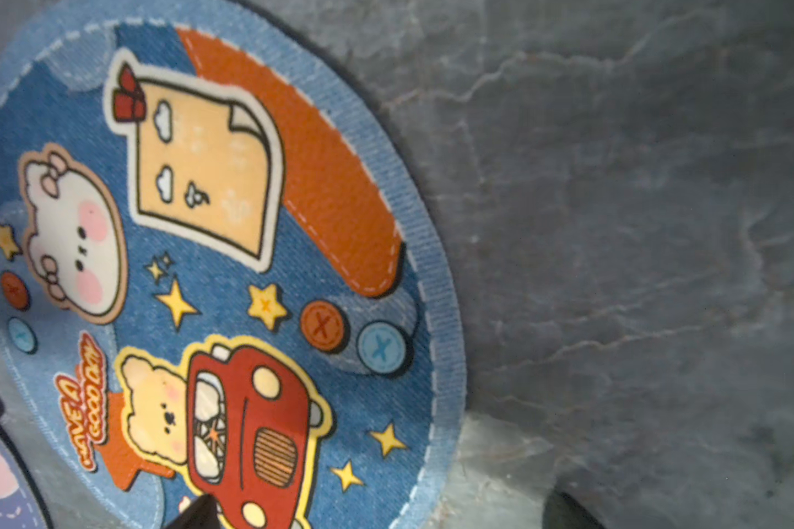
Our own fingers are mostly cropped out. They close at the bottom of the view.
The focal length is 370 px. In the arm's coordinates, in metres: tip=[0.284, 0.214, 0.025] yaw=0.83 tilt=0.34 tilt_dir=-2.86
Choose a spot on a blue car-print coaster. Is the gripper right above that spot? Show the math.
Blue car-print coaster: at (221, 308)
Going straight down, the gripper lands at: (393, 483)
Gap right in the picture ≈ -0.053 m
Gap up in the picture ≈ 0.045 m
Picture right, in the arm's axes = (cos(yaw), sin(yaw)) = (cos(0.83), sin(0.83)) = (0.675, 0.738)
Picture up, in the arm's axes = (-sin(yaw), cos(yaw)) = (-0.738, 0.675)
Move = gap right × picture right + gap up × picture up = -0.053 × (0.675, 0.738) + 0.045 × (-0.738, 0.675) = (-0.069, -0.009) m
Goal = tip + move = (0.284, 0.214) + (-0.069, -0.009) = (0.215, 0.205) m
Distance to move = √((-0.069)² + (-0.009)²) = 0.070 m
Lined up (within 0.02 m)? 0.070 ≥ 0.02, so no
